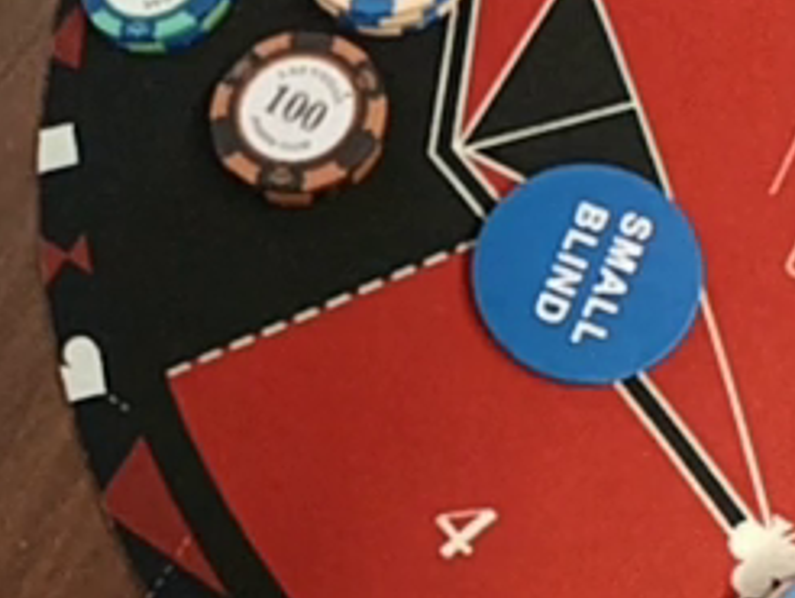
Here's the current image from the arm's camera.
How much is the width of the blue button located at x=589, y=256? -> That'd be about 4.9 cm.
